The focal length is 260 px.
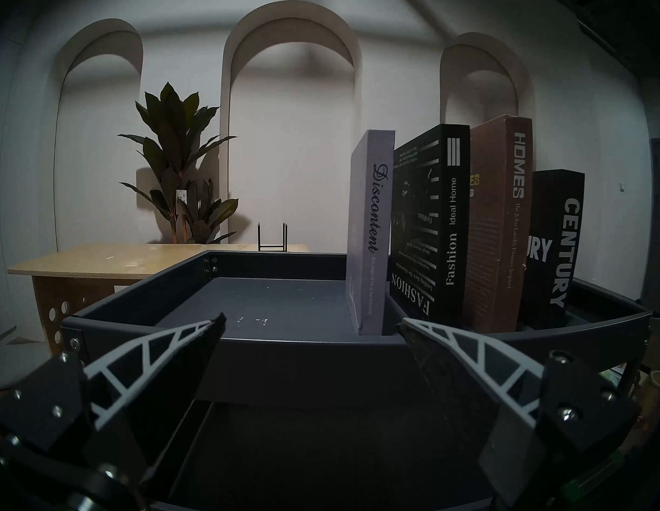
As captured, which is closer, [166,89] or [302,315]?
[302,315]

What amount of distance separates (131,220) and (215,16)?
134.9cm

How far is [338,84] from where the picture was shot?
157.1 cm

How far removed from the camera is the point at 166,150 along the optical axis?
1134mm

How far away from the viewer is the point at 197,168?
1.377m

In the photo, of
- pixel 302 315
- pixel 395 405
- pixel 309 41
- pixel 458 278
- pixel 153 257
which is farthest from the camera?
pixel 309 41

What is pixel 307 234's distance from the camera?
67.89 inches

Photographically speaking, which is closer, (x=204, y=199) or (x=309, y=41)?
(x=204, y=199)

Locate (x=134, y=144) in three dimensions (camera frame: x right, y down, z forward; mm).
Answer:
(-1227, -700, 1441)

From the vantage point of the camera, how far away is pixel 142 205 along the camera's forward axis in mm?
1370

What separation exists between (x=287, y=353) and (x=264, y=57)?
6.168 ft

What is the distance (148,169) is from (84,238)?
0.763m

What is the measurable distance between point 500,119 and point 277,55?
1.721m

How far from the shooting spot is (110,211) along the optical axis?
1496mm

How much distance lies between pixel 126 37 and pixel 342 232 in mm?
1991

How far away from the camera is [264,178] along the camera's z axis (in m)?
1.623

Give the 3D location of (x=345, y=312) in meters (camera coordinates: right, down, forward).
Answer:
(0.024, 0.085, 0.393)

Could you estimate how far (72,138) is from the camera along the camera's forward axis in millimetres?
1364

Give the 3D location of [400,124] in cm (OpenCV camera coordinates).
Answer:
(42.1, -76.7, 149.1)

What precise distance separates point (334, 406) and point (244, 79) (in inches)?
72.89

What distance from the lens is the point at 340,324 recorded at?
0.354 metres

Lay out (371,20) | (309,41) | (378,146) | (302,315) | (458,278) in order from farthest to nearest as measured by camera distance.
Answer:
(309,41)
(371,20)
(302,315)
(458,278)
(378,146)

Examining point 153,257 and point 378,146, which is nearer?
point 378,146
